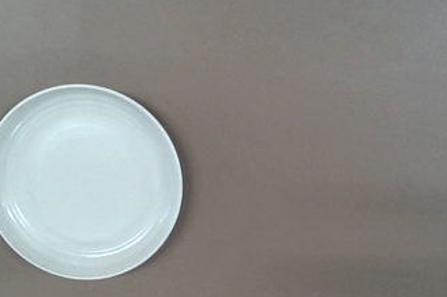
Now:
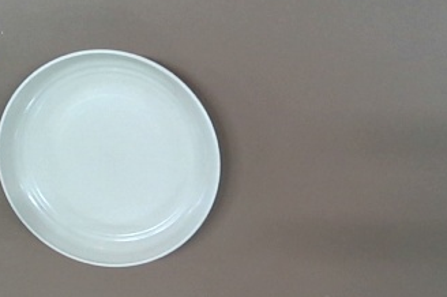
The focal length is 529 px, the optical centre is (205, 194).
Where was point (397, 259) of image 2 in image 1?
[342, 269]
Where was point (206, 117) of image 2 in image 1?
[170, 144]
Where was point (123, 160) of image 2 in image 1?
[96, 182]
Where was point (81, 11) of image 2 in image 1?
[60, 53]
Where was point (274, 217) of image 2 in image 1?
[232, 232]
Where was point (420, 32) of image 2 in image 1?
[350, 69]
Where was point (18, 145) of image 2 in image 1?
[2, 169]
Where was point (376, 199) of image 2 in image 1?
[321, 214]
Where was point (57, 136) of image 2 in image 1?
[37, 162]
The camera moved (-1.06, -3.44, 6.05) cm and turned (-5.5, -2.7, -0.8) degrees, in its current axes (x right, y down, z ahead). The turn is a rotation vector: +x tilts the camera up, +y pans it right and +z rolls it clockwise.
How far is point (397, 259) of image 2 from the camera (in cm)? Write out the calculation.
In image 1: (342, 269)
Lens distortion: small
Without the rotation = (342, 269) rotated by (5.5, 2.7, 0.8) degrees = (367, 220)
Shift in y = 220 - 259 = -39 px
Pixels from centre = 220 - 194 = 26 px
Depth = (focal length * move down - pixels from centre * move ahead) / shift = (529 * (-3.44) - 26 * 6.05) / (-39) = (-1819.76 - 157.3) / (-39) = -1977.06 / (-39) = 50.7 cm
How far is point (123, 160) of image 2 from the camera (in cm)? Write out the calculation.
In image 1: (96, 182)
Lens distortion: small
Without the rotation = (96, 182) rotated by (5.5, 2.7, 0.8) degrees = (122, 130)
Shift in y = 130 - 160 = -30 px
Pixels from centre = 130 - 194 = -64 px
Depth = (focal length * move down - pixels from centre * move ahead) / shift = (529 * (-3.44) - (-64) * 6.05) / (-30) = (-1819.76 - (-387.2)) / (-30) = -1432.56 / (-30) = 47.8 cm
